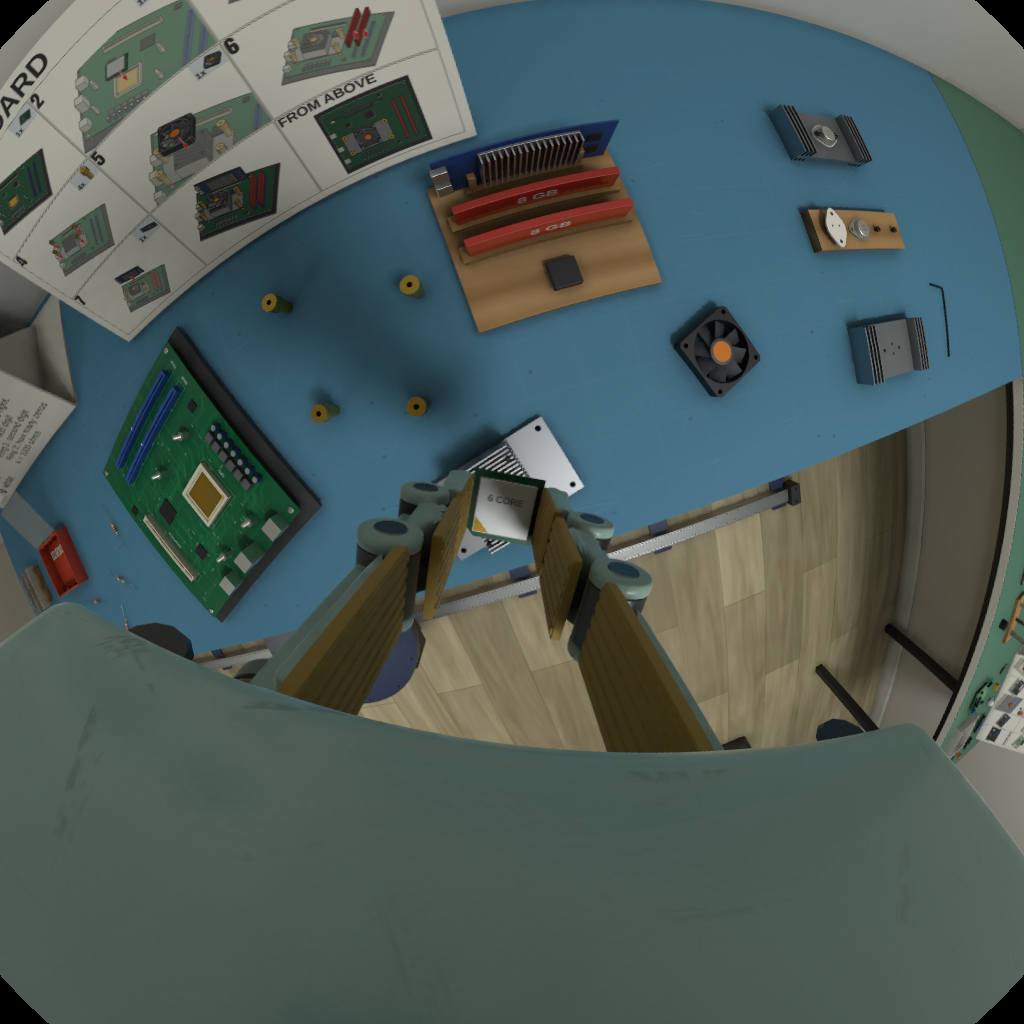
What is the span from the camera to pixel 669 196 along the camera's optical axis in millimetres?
275

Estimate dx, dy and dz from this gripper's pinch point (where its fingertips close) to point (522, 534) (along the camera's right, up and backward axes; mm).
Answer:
(10, -6, -23)

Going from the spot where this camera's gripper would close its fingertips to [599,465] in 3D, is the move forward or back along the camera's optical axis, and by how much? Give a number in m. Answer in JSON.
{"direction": "forward", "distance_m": 0.151}

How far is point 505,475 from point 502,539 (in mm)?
36

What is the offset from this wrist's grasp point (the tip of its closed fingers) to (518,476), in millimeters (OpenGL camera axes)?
(8, 24, -17)

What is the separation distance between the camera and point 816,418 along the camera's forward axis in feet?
1.099

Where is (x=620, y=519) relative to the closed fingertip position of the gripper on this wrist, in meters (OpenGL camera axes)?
(0.102, -0.001, -0.167)

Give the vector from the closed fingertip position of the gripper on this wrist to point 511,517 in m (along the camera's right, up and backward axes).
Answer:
(0.004, 0.003, -0.020)

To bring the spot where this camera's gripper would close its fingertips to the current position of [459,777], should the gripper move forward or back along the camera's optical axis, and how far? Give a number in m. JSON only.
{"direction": "back", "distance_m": 0.174}

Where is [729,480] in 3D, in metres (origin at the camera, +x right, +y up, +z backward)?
(0.205, 0.030, -0.355)

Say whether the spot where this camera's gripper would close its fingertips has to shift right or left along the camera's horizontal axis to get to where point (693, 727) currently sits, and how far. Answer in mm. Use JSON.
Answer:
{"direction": "right", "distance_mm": 38}

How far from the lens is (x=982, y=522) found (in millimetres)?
789

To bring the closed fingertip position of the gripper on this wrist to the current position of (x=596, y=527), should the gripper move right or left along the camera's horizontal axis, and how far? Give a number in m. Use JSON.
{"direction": "right", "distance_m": 0.039}

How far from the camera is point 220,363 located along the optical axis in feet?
1.036

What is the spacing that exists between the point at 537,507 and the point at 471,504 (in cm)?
3.5

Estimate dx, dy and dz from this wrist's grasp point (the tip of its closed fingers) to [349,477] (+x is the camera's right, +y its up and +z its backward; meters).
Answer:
(-0.141, 0.037, -0.153)

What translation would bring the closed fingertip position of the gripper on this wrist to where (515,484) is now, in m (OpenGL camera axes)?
(0.006, 0.020, -0.015)

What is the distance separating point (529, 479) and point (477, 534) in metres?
0.042

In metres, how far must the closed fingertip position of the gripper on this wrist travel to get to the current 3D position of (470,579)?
0.196

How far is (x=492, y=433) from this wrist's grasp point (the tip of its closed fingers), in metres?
0.160
